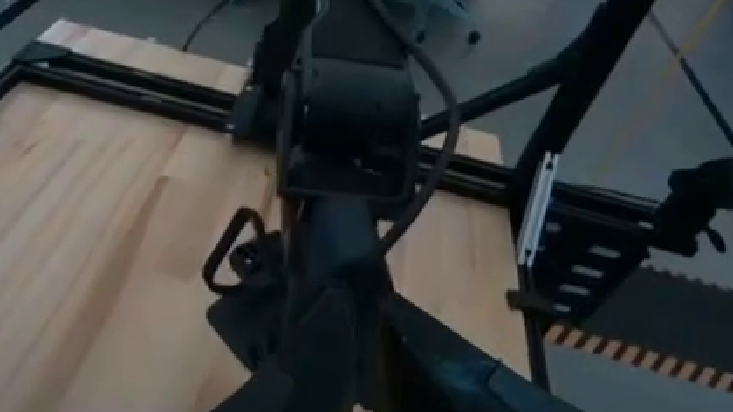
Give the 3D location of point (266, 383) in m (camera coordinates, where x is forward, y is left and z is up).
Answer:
(0.067, 0.012, -0.021)

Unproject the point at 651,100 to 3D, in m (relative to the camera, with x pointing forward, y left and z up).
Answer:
(3.572, -1.715, 0.635)

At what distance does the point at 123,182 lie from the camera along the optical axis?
67.3 centimetres

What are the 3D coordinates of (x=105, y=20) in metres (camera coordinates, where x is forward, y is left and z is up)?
(2.693, 1.279, 0.910)

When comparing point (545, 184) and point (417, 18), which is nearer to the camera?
point (545, 184)

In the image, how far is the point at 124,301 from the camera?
554 millimetres

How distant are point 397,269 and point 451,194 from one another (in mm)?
191

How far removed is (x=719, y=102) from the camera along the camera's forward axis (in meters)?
3.85

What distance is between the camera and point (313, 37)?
1.063 ft

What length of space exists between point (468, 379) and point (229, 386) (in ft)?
1.63

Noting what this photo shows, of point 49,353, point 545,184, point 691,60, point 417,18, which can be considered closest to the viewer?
point 49,353

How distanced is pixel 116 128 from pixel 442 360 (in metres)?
0.76

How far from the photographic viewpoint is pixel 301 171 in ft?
1.02

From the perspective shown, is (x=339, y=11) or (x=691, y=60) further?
(x=691, y=60)

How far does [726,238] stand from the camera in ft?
8.98

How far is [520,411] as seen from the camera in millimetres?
63

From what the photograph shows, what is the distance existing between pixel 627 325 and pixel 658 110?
1952mm

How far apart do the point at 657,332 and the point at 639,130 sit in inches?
61.09

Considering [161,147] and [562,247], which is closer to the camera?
[161,147]

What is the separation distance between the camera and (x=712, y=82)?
4.08 meters

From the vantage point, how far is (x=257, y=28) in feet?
9.67

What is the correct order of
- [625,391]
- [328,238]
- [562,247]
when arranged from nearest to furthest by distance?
[328,238] < [562,247] < [625,391]

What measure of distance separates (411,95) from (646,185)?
2857 mm
